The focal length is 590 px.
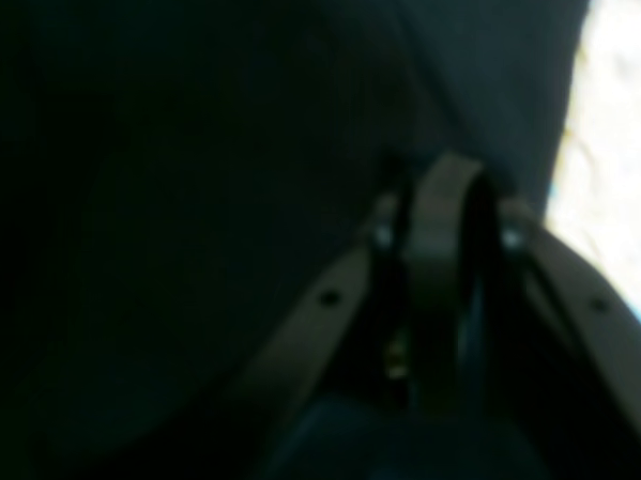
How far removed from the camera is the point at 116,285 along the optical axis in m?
0.155

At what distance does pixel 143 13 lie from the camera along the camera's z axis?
0.480 ft

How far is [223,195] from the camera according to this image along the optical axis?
0.481ft

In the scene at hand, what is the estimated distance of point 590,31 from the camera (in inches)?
5.53

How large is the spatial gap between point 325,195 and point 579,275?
7.8 centimetres

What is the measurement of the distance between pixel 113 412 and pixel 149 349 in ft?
0.068

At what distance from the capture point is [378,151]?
0.500 feet

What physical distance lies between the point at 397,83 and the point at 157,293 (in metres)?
0.078

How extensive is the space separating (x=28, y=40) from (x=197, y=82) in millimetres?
36

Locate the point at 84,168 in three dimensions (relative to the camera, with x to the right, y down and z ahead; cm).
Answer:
(-5.1, -1.6, 14.7)

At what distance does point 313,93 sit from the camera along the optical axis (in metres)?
0.149

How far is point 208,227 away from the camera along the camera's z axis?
0.490 ft

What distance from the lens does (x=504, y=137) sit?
15.0cm

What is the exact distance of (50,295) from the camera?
0.157 metres

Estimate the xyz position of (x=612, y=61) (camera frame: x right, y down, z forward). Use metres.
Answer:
(0.076, -0.048, 0.142)

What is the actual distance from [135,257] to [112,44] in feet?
0.161

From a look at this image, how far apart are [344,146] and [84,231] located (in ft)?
0.206

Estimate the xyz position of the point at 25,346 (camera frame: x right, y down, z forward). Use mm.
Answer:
(-69, 26, 161)
